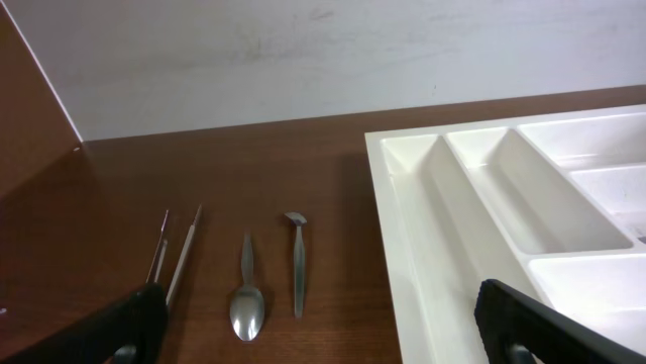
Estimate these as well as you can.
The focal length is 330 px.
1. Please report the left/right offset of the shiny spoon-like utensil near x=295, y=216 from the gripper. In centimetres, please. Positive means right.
-3.3
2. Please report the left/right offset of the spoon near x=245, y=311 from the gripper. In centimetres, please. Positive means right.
-6.2
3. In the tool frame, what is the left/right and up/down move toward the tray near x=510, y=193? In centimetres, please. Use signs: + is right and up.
+21.0, -10.1
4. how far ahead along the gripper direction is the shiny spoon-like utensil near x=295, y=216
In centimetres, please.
24.8
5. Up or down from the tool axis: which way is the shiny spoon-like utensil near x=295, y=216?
down
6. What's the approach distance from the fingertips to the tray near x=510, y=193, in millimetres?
256
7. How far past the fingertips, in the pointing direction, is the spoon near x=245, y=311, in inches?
4.6
